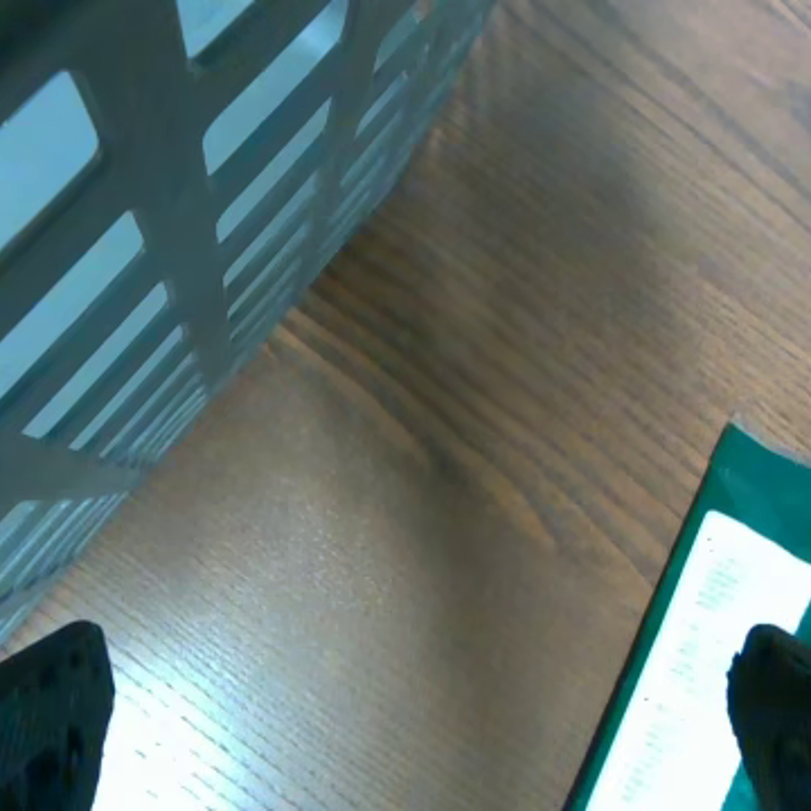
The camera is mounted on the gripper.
**Where does the grey basket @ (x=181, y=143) sit, left or right, with respect to the gripper? Use a full sentence.**
To grasp the grey basket, the jaws have to slide left.

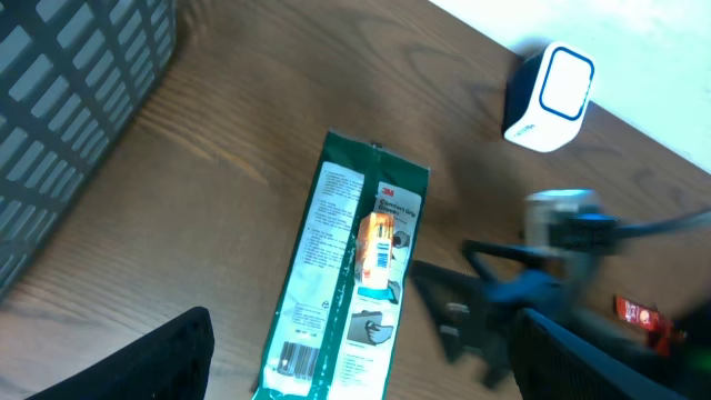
**Where does the packet @ (x=327, y=357) sit, left or right, with respect to the gripper? Use a full sentence.**
To grasp the packet @ (x=327, y=357), the jaws have to slide left.

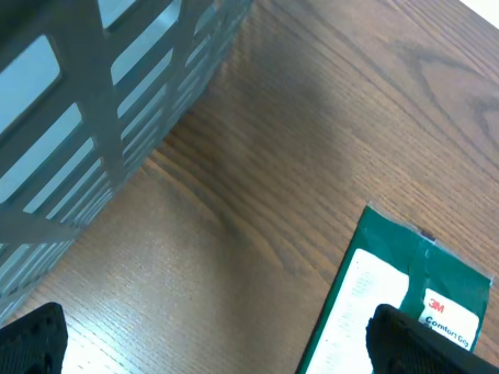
**Where does the grey basket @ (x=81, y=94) sit, left or right, with respect to the gripper? Use a full sentence.**
To grasp the grey basket, the jaws have to slide left.

